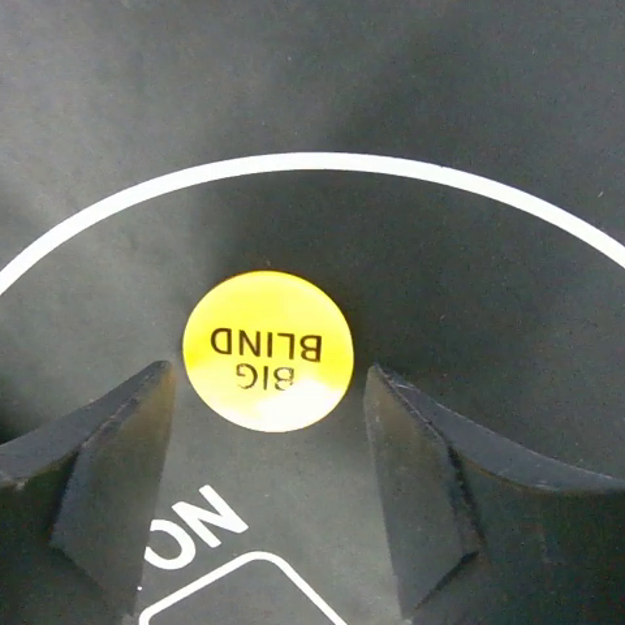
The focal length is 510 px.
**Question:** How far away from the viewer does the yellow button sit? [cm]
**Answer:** 14.4 centimetres.

